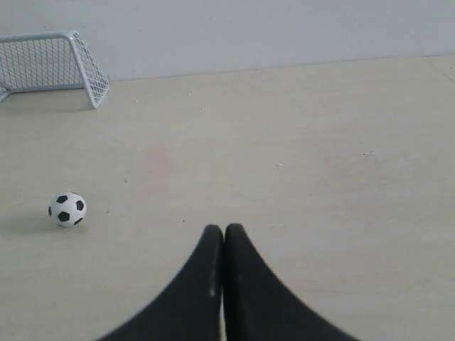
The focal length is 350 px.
Please estimate the fingertips' distance from the faint pinkish stain.
(1) 350 millimetres
(2) 772 millimetres
(3) 520 millimetres
Answer: 1
The ball — how far ahead of the fingertips along the approach axis?
(1) 742 millimetres
(2) 397 millimetres
(3) 212 millimetres
Answer: 3
Lateral offset, tool tip to the ball?
(1) left 157 millimetres
(2) right 157 millimetres
Answer: 1
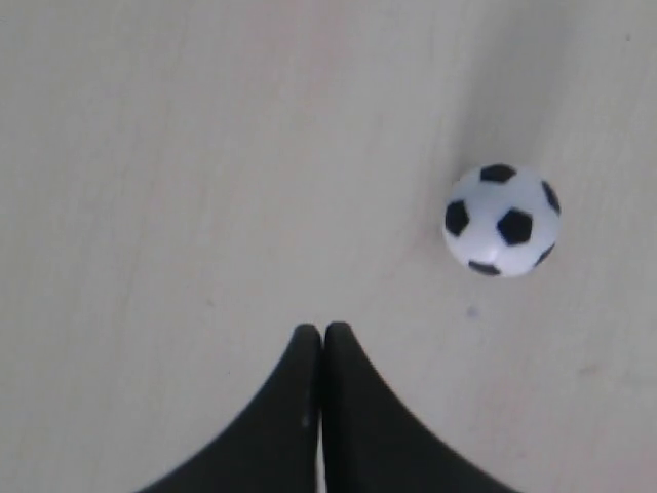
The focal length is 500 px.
Please estimate the fingertips' distance from the ball.
(1) 117 millimetres
(2) 66 millimetres
(3) 205 millimetres
Answer: 2
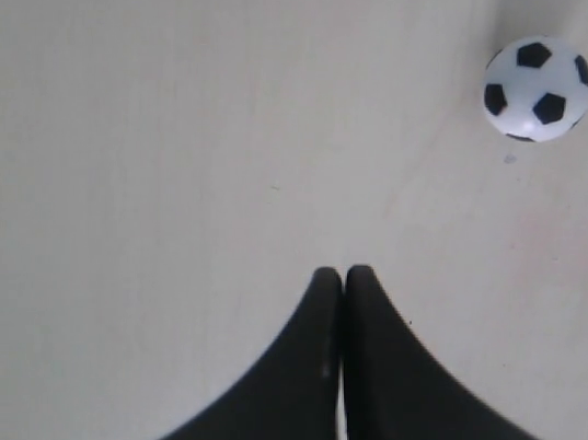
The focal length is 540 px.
Please estimate the fingertips' distance from the soccer ball.
(1) 287 millimetres
(2) 164 millimetres
(3) 53 millimetres
(4) 94 millimetres
Answer: 4
